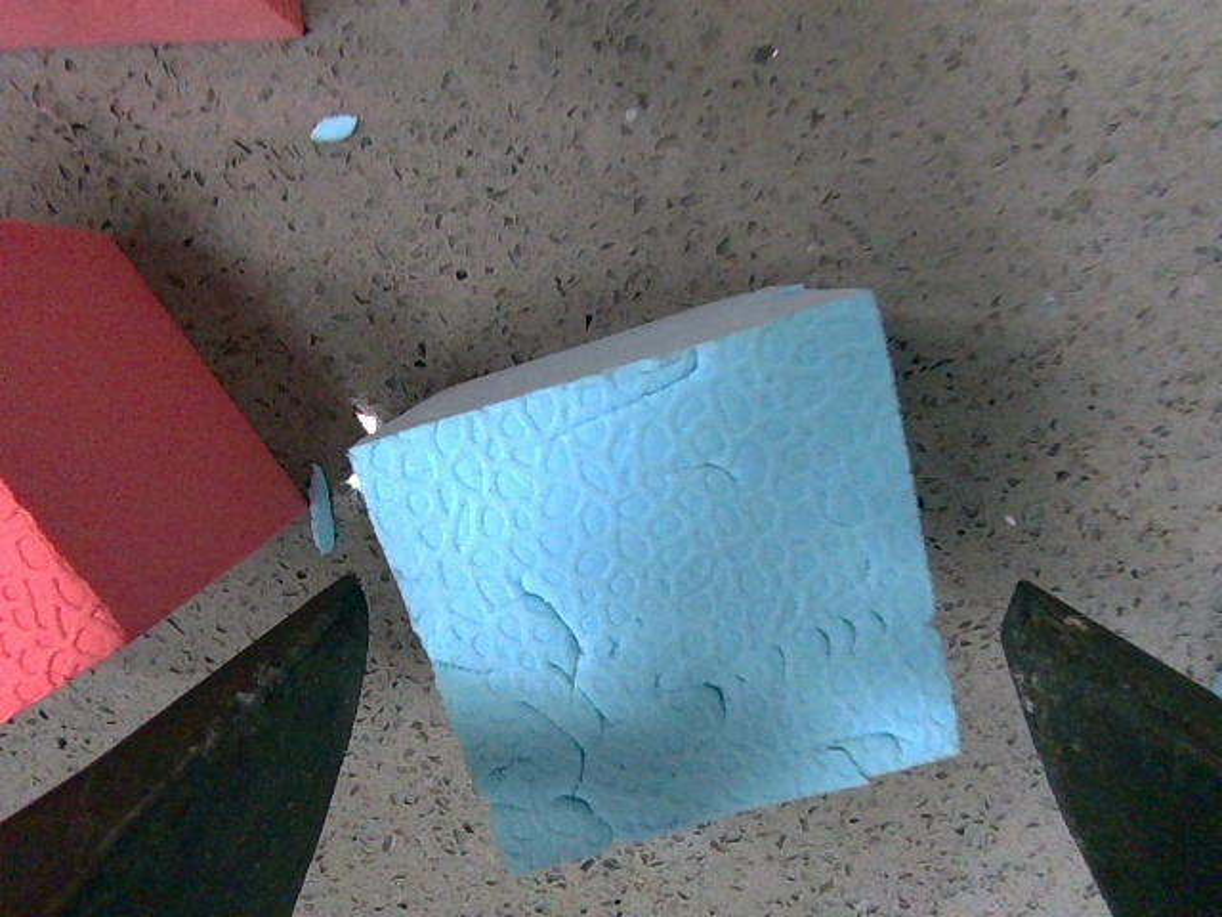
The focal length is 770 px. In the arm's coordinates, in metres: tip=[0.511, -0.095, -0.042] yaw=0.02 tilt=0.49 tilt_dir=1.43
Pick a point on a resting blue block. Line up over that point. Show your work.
Resting blue block: pixel (652, 530)
Spot straight below the gripper: (687, 607)
Gap right in the picture: about -0.008 m
Gap up in the picture: about 0.012 m
Picture right, in the arm's axes = (cos(yaw), sin(yaw)) = (cos(0.02), sin(0.02)) = (1.000, 0.020)
Picture up, in the arm's axes = (-sin(yaw), cos(yaw)) = (-0.020, 1.000)
Move = gap right * picture right + gap up * picture up = -0.008 * (1.000, 0.020) + 0.012 * (-0.020, 1.000) = (-0.008, 0.012) m
Target = tip + move = (0.511, -0.095) + (-0.008, 0.012) = (0.503, -0.083) m
Distance to move = sqrt((-0.008)^2 + 0.012^2) = 0.014 m
Lined up before moving (within 0.02 m)? 0.014 < 0.02, so yes
